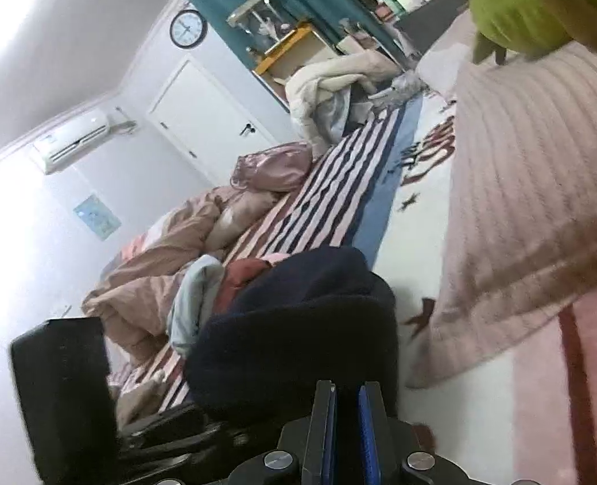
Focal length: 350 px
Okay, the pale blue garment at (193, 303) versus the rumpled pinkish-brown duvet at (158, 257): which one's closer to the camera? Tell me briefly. I'd say the pale blue garment.
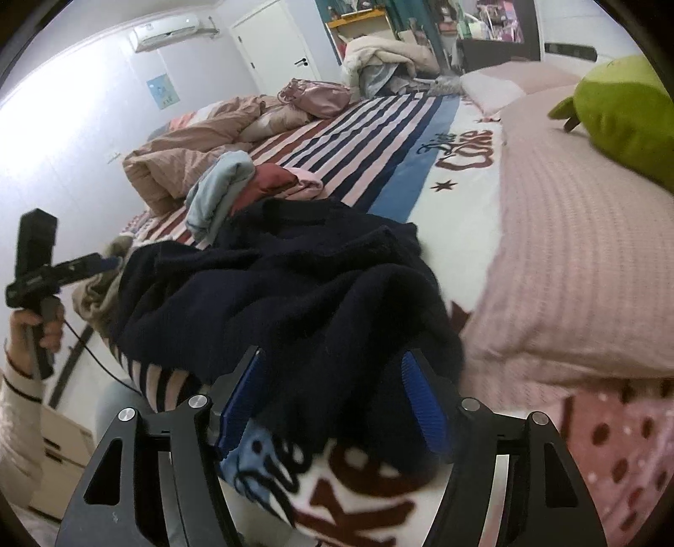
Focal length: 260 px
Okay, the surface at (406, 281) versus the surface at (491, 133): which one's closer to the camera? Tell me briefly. I'd say the surface at (406, 281).
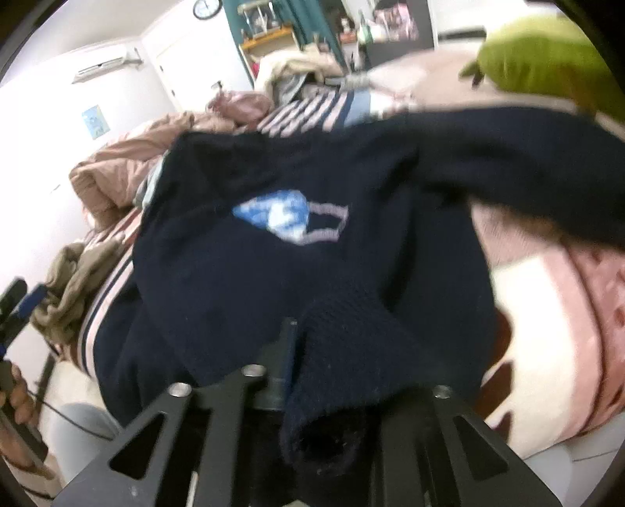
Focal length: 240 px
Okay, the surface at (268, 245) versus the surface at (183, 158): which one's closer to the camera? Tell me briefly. I'd say the surface at (268, 245).
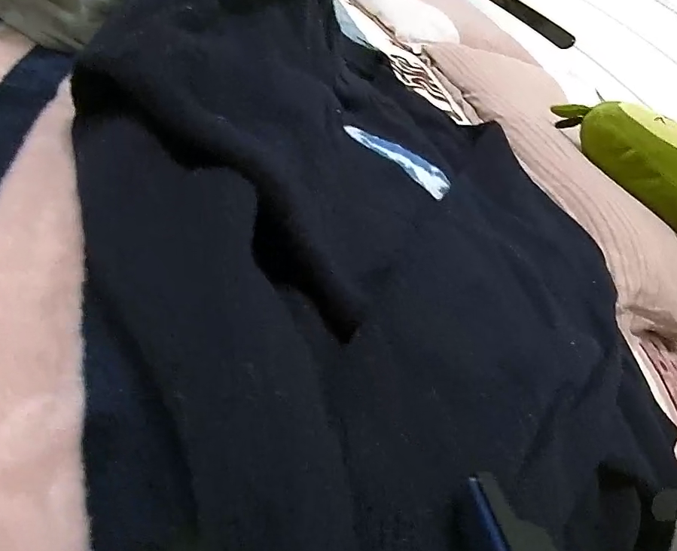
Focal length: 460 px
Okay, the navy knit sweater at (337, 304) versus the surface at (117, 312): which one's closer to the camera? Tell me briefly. I'd say the surface at (117, 312).
